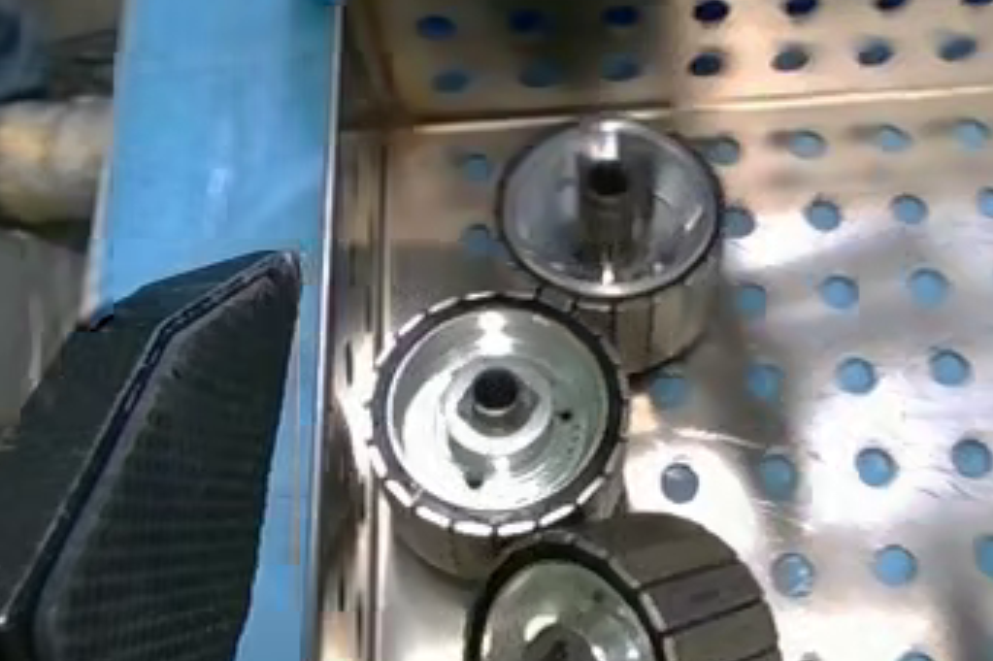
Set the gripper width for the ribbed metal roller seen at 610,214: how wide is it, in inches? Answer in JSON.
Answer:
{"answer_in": 1.4}
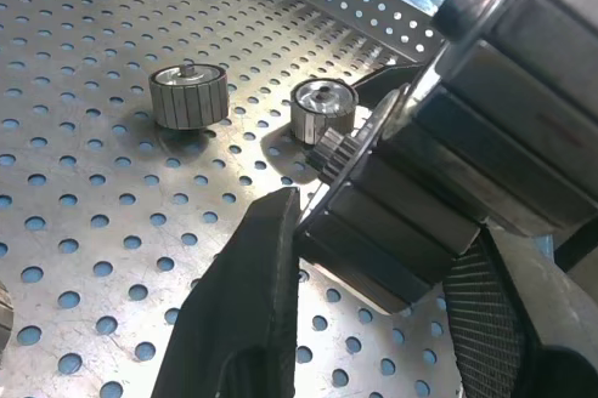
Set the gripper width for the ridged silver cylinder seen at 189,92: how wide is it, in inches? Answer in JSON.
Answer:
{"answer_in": 1.3}
